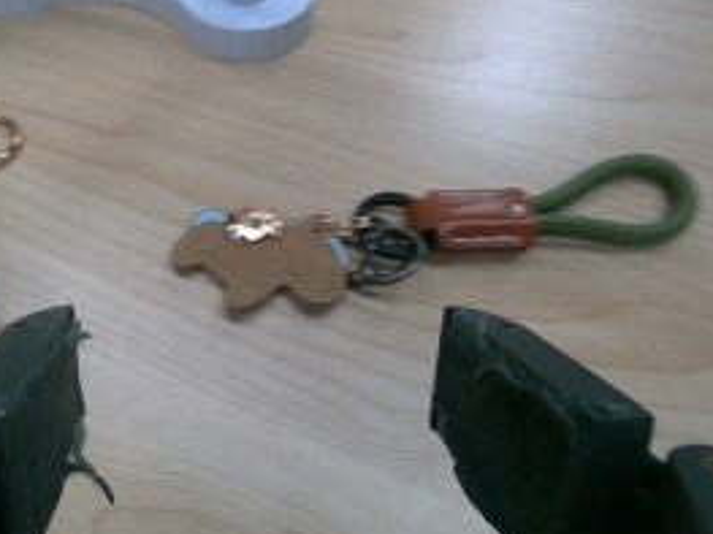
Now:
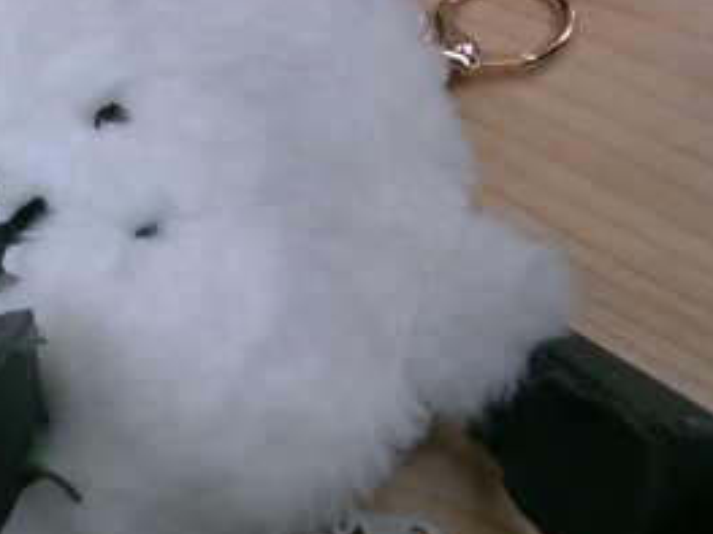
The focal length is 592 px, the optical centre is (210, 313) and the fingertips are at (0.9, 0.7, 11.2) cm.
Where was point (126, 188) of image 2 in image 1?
out of view
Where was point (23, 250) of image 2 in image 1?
out of view
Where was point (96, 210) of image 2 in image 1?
out of view
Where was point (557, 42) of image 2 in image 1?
[9, 147]
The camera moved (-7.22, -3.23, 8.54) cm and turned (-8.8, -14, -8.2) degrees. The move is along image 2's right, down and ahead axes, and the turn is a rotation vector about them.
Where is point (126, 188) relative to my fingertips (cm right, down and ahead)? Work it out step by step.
In image 1: out of view, so can't triangulate
Estimated depth ≈ 10.4 cm
Right of the camera = (x - centre x) × depth / focal length = (126 - 210) × 10.4 / 592 = -1.5 cm
Down from the camera = (y - centre y) × depth / focal length = (188 - 313) × 10.4 / 592 = -2.2 cm
From the fingertips = (right, down, depth) - fingertips = (-1.5, -2.2, 10.4) - (0.9, 0.7, 11.2) = (-2.4, -2.9, -0.8) cm
Would closing now pinch that exact spot? no
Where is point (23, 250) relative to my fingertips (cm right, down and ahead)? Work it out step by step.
In image 1: out of view, so can't triangulate
Estimated depth ≈ 10.4 cm
Right of the camera = (x - centre x) × depth / focal length = (23 - 210) × 10.4 / 592 = -3.3 cm
Down from the camera = (y - centre y) × depth / focal length = (250 - 313) × 10.4 / 592 = -1.1 cm
From the fingertips = (right, down, depth) - fingertips = (-3.3, -1.1, 10.4) - (0.9, 0.7, 11.2) = (-4.2, -1.8, -0.8) cm
Would closing now pinch that exact spot? no
